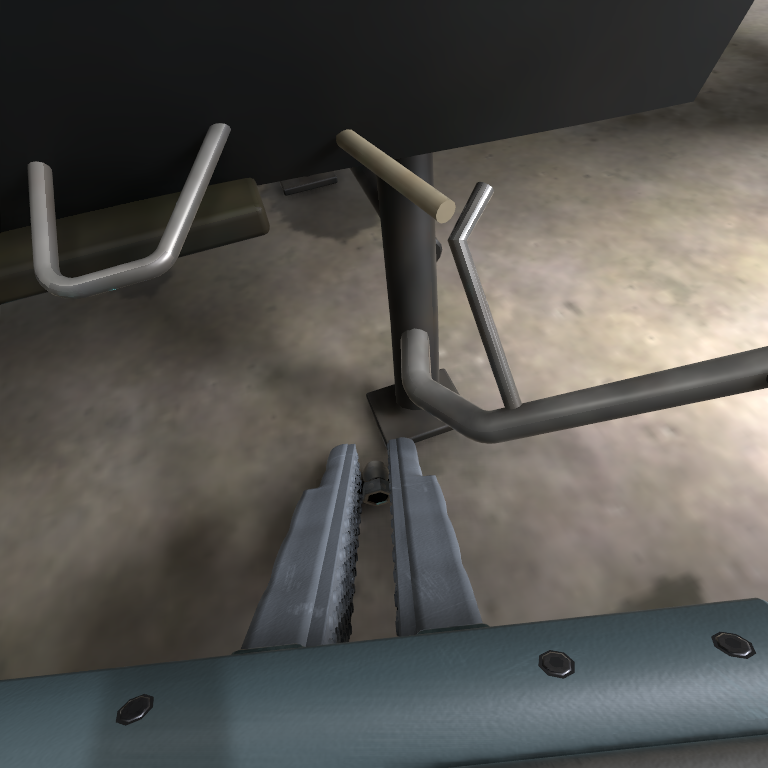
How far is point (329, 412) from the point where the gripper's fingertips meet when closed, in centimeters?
5.0

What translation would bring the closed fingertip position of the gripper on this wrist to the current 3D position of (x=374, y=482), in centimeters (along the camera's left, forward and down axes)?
(0.0, -0.7, 0.5)

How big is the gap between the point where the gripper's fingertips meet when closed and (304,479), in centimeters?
3.8

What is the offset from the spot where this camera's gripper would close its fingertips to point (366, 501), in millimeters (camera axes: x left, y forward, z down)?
(4, -5, 14)

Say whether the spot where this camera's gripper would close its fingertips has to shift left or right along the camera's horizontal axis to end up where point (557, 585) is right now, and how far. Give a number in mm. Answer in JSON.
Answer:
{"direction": "right", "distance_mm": 73}

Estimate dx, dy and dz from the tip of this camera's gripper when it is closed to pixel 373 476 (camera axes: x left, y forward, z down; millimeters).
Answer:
(1, -3, 4)

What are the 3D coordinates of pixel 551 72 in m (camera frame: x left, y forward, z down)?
(-0.038, 0.104, -0.070)

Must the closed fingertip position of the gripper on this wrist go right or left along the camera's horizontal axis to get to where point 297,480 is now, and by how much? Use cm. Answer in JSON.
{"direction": "left", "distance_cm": 3.7}

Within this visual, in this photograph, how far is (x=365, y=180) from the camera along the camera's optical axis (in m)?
0.228

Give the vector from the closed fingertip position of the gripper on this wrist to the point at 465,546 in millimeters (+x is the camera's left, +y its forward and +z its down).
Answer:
(-38, -10, 32)

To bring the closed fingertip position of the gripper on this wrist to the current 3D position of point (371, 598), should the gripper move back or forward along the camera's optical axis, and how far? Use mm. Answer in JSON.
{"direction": "back", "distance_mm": 19}

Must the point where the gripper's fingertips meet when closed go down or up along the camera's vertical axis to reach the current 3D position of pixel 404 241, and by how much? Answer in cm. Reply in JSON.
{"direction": "up", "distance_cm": 9.1}

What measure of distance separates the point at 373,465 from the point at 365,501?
0.62 inches

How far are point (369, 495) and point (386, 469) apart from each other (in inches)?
0.53

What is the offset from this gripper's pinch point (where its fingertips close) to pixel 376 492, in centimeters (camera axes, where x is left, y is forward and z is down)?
(-0.1, -1.0, 0.9)

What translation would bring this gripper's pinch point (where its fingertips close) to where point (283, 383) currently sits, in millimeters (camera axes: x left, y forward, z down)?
(52, 51, -37)

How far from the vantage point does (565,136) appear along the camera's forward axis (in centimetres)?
39.7

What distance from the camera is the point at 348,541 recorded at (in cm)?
13.8

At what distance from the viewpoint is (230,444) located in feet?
0.771
